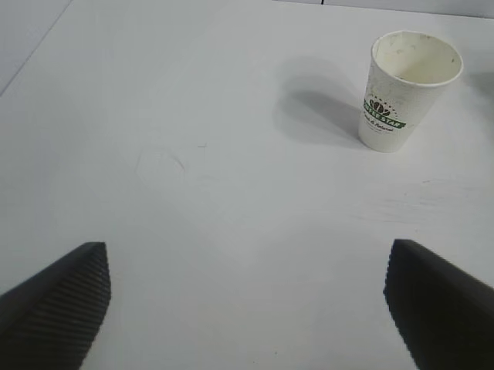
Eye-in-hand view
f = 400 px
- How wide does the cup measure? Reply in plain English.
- roughly 3.1 inches
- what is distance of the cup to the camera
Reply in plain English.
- Its depth is about 17.8 inches.
